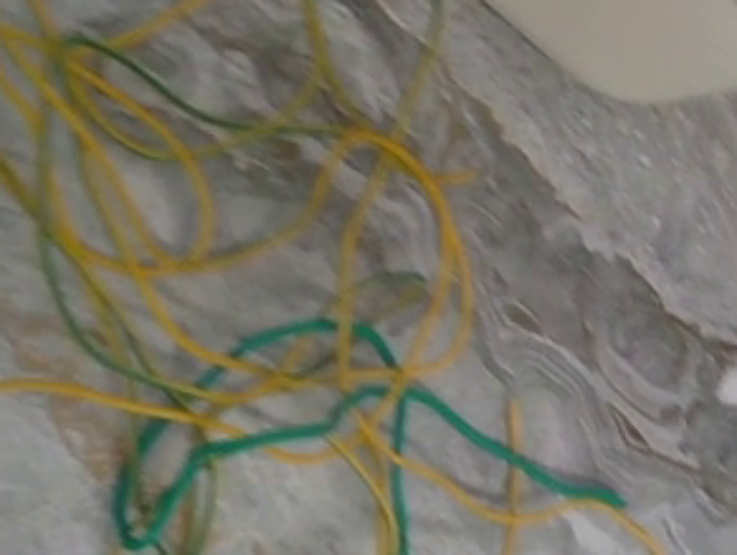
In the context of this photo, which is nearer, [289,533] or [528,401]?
[289,533]

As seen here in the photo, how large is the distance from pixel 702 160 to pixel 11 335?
0.215 metres

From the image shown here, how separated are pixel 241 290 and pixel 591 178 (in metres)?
0.115

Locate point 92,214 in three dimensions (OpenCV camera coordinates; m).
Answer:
(-0.058, -0.013, 0.214)

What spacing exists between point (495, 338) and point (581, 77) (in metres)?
0.075

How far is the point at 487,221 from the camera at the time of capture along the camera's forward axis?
0.267 m

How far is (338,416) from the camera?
237mm

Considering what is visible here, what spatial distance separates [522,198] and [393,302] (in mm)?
52

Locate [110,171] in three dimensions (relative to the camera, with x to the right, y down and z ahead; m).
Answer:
(-0.054, -0.022, 0.216)

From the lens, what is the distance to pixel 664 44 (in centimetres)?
24.0

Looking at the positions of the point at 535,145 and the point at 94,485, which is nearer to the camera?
the point at 94,485

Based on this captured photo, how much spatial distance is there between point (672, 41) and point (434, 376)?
0.327 feet

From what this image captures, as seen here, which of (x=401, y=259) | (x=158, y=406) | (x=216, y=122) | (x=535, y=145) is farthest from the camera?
(x=535, y=145)

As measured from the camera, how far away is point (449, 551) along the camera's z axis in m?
0.252

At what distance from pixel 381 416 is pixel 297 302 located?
36 millimetres

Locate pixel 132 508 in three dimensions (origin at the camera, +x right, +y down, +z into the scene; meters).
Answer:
(-0.050, 0.049, 0.211)

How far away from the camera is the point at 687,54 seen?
0.787 ft

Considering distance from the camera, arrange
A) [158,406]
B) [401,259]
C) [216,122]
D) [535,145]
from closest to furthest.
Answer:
[158,406], [216,122], [401,259], [535,145]

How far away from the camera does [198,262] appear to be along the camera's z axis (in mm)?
224

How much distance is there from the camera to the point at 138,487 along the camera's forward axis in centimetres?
21.2

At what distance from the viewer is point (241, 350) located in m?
0.227

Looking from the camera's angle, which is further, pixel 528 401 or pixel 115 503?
pixel 528 401

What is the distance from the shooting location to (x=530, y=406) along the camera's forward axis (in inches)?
10.63
